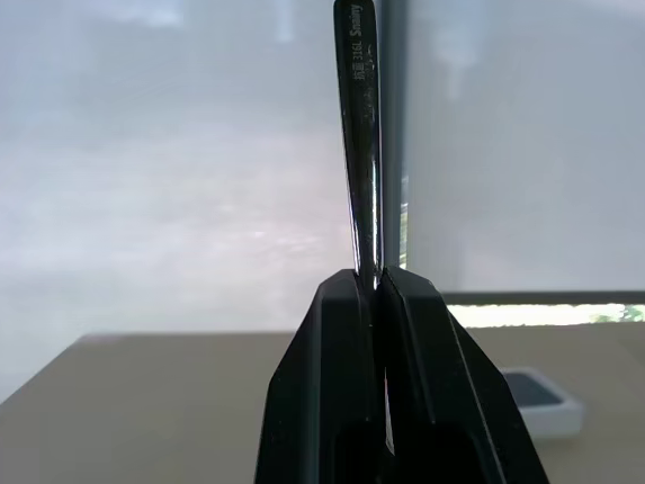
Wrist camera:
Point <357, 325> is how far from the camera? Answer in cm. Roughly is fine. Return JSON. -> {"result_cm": 7}
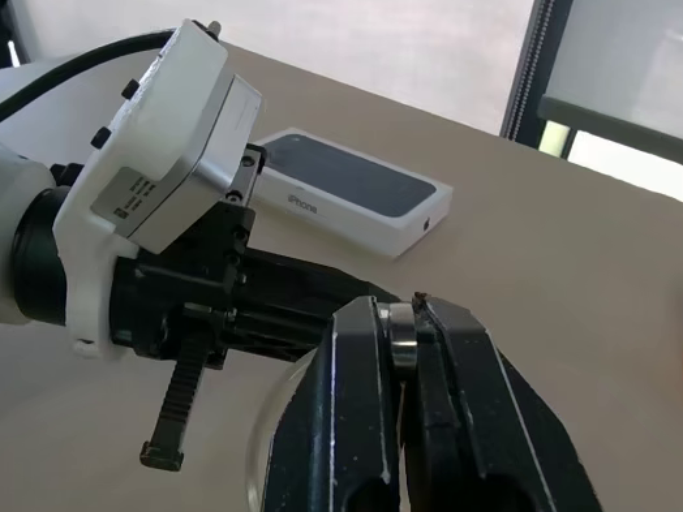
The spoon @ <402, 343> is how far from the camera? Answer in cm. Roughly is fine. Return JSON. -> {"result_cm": 8}
